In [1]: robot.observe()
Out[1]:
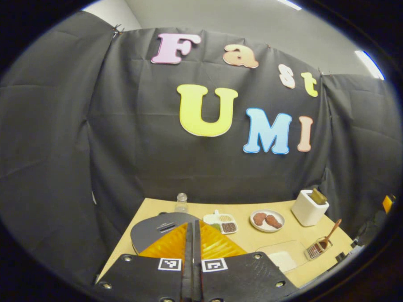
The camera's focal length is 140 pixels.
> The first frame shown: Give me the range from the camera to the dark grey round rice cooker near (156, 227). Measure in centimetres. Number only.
33.5
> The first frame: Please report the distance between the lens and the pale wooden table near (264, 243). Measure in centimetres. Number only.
46.8
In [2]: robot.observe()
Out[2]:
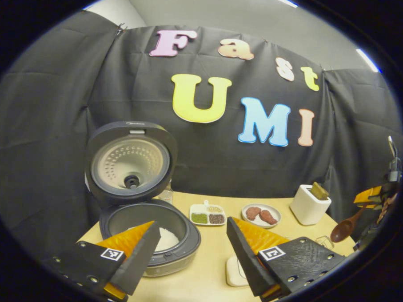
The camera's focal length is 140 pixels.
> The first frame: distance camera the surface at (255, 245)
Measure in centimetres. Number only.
45.9
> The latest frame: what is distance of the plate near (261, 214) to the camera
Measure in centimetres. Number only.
58.6
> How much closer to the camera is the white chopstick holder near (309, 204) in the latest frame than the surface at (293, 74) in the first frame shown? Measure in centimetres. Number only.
27.7
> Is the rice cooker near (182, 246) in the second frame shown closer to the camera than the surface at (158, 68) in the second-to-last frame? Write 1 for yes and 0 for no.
1
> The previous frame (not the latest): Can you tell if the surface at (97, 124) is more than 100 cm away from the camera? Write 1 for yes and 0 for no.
0
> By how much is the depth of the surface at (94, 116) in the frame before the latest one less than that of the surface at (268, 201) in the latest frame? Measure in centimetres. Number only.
14.9
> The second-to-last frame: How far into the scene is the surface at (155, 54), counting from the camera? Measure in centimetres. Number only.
64.1
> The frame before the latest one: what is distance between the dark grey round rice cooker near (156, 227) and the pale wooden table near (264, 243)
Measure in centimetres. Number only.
49.3
